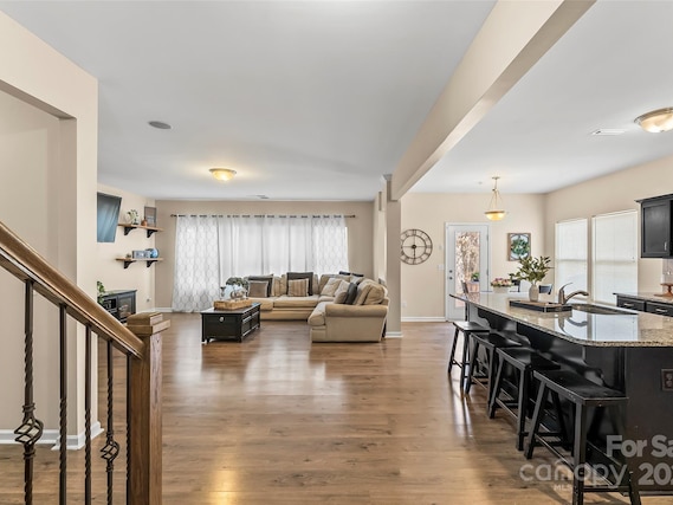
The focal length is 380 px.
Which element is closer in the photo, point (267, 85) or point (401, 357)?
point (267, 85)

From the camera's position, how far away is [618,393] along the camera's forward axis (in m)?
2.03

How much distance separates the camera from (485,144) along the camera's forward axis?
4317mm

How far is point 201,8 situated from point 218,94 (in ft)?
3.48

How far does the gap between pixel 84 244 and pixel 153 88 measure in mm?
1290

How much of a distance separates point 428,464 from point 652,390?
4.42 ft

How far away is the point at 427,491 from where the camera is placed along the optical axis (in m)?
2.13

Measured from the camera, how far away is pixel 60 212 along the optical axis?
261 cm

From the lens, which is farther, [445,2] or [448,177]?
[448,177]

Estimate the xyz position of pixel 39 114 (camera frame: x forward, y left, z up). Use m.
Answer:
(2.66, 2.02, 0.95)

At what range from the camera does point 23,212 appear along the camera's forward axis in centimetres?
265

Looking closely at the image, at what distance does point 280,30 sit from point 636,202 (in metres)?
5.31

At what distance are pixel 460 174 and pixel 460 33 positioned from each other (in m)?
3.94

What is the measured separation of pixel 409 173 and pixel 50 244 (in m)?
3.38

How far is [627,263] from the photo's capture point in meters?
5.40

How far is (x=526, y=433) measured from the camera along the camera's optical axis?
2537 mm

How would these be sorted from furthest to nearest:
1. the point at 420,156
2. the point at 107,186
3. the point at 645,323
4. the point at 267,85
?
the point at 107,186 > the point at 420,156 > the point at 267,85 > the point at 645,323

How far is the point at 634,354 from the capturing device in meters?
2.03

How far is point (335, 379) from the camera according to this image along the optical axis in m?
4.03

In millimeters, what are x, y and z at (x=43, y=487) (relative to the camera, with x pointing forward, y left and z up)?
(2238, 1683, -1354)

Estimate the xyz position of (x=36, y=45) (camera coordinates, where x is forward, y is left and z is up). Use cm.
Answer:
(234, 180, 124)

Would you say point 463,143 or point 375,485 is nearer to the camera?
point 375,485

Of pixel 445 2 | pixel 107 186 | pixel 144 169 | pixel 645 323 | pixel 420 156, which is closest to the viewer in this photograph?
pixel 445 2
